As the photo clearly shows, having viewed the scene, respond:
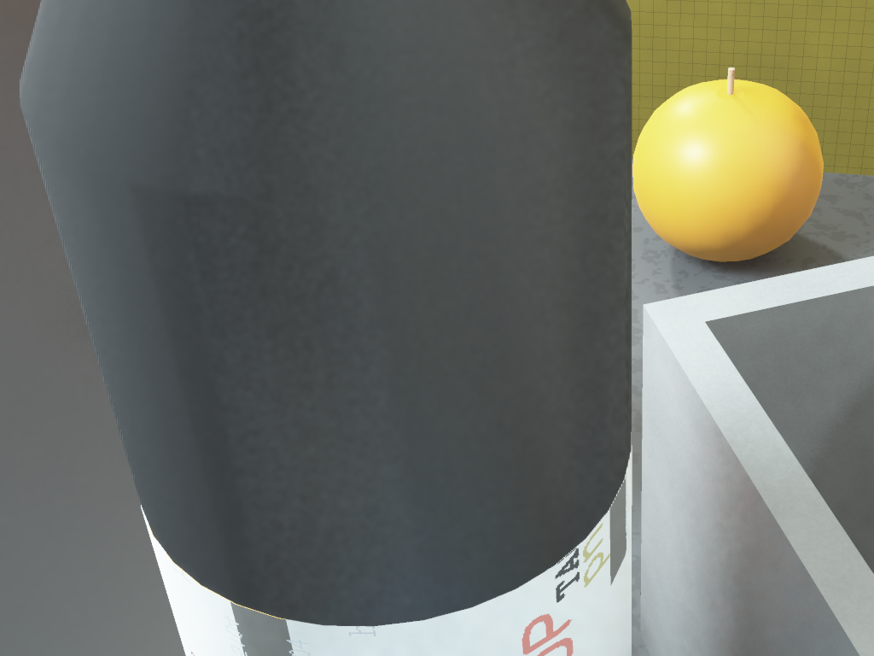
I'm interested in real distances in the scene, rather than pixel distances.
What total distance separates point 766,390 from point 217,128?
8.22 inches

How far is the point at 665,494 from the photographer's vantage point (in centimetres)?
34.0

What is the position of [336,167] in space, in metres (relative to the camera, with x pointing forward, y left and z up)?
(0.161, 0.012, 0.019)

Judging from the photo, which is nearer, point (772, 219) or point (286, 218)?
point (286, 218)

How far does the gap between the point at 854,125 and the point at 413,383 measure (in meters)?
0.761

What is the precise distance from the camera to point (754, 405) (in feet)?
0.961

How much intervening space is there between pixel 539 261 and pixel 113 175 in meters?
0.056

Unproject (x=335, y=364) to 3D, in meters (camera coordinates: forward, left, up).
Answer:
(0.177, 0.013, -0.005)

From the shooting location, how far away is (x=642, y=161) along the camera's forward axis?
52.3 centimetres

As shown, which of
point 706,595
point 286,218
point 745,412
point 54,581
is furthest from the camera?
point 54,581

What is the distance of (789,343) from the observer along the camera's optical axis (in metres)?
0.328

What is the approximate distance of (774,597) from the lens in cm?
27.6

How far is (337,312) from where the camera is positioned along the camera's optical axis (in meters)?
0.172

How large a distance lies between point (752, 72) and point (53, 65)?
75.5 centimetres

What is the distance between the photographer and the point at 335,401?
0.592 ft

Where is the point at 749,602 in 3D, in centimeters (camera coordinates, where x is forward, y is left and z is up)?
(29.2, -6.7, -5.9)

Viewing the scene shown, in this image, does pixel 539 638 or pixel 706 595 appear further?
pixel 706 595

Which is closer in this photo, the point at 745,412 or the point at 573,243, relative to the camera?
the point at 573,243

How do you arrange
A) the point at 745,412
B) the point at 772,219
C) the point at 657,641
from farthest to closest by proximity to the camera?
the point at 772,219
the point at 657,641
the point at 745,412

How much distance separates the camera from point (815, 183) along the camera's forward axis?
1.683 ft

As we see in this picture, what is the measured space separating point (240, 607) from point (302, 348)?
0.058 metres

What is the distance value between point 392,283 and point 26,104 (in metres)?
0.057

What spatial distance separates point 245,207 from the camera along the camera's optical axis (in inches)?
6.41
